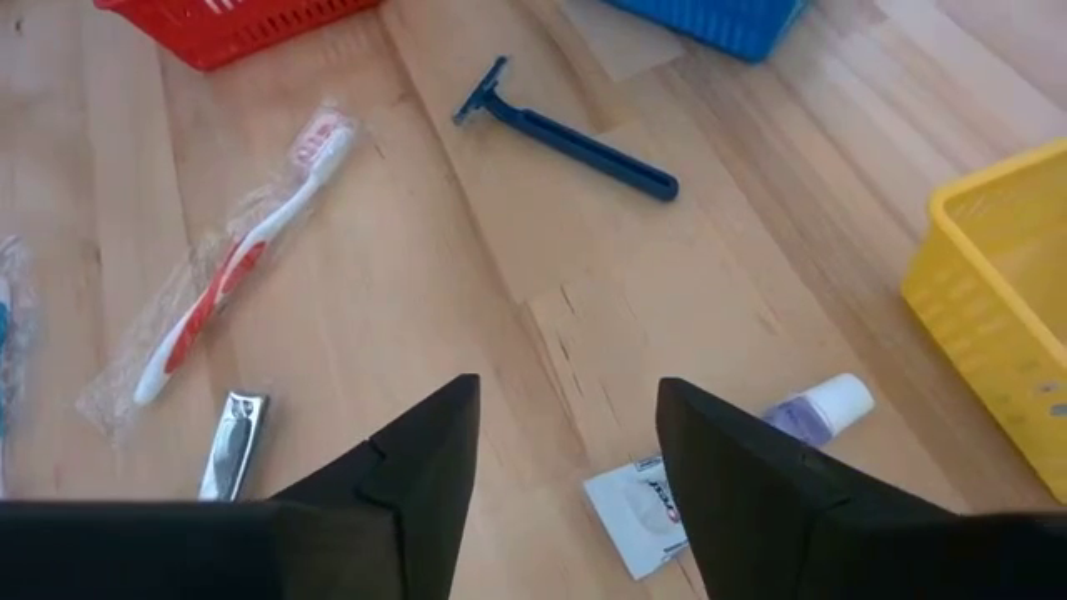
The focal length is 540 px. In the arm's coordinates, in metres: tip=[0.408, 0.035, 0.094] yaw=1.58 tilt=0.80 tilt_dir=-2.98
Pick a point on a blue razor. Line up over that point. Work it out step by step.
Blue razor: at (567, 142)
Spot straight below the gripper: (602, 463)
Gap right in the picture ≈ -0.009 m
Gap up in the picture ≈ 0.144 m
Picture right, in the arm's axes = (cos(yaw), sin(yaw)) = (cos(1.58), sin(1.58)) = (-0.009, 1.000)
Picture up, in the arm's axes = (-sin(yaw), cos(yaw)) = (-1.000, -0.009)
Move = gap right × picture right + gap up × picture up = -0.009 × (-0.009, 1.000) + 0.144 × (-1.000, -0.009) = (-0.144, -0.010) m
Target = tip + move = (0.408, 0.035) + (-0.144, -0.010) = (0.264, 0.025) m
Distance to move = √((-0.144)² + (-0.010)²) = 0.144 m
Lined up already (within 0.02 m)? 0.144 ≥ 0.02, so no
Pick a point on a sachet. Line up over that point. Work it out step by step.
Sachet: at (634, 510)
Spot straight below the gripper: (602, 463)
Gap right in the picture ≈ 0.010 m
Gap up in the picture ≈ -0.017 m
Picture right, in the arm's axes = (cos(yaw), sin(yaw)) = (cos(1.58), sin(1.58)) = (-0.009, 1.000)
Picture up, in the arm's axes = (-sin(yaw), cos(yaw)) = (-1.000, -0.009)
Move = gap right × picture right + gap up × picture up = 0.010 × (-0.009, 1.000) + (-0.017) × (-1.000, -0.009) = (0.017, 0.010) m
Target = tip + move = (0.408, 0.035) + (0.017, 0.010) = (0.425, 0.045) m
Distance to move = √(0.017² + 0.010²) = 0.01972 m
Lined up already (within 0.02 m)? 0.01972 < 0.02, so yes
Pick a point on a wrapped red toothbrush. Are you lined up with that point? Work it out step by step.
Wrapped red toothbrush: at (242, 265)
Spot straight below the gripper: (602, 463)
Gap right in the picture ≈ -0.162 m
Gap up in the picture ≈ 0.091 m
Picture right, in the arm's axes = (cos(yaw), sin(yaw)) = (cos(1.58), sin(1.58)) = (-0.009, 1.000)
Picture up, in the arm's axes = (-sin(yaw), cos(yaw)) = (-1.000, -0.009)
Move = gap right × picture right + gap up × picture up = -0.162 × (-0.009, 1.000) + 0.091 × (-1.000, -0.009) = (-0.090, -0.163) m
Target = tip + move = (0.408, 0.035) + (-0.090, -0.163) = (0.318, -0.128) m
Distance to move = √((-0.090)² + (-0.163)²) = 0.186 m
Lined up (within 0.02 m)? 0.186 ≥ 0.02, so no
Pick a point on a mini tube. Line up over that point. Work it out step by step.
Mini tube: at (801, 409)
Spot straight below the gripper: (602, 463)
Gap right in the picture ≈ 0.067 m
Gap up in the picture ≈ 0.013 m
Picture right, in the arm's axes = (cos(yaw), sin(yaw)) = (cos(1.58), sin(1.58)) = (-0.009, 1.000)
Picture up, in the arm's axes = (-sin(yaw), cos(yaw)) = (-1.000, -0.009)
Move = gap right × picture right + gap up × picture up = 0.067 × (-0.009, 1.000) + 0.013 × (-1.000, -0.009) = (-0.014, 0.067) m
Target = tip + move = (0.408, 0.035) + (-0.014, 0.067) = (0.394, 0.102) m
Distance to move = √((-0.014)² + 0.067²) = 0.068 m
Lined up already (within 0.02 m)? 0.068 ≥ 0.02, so no
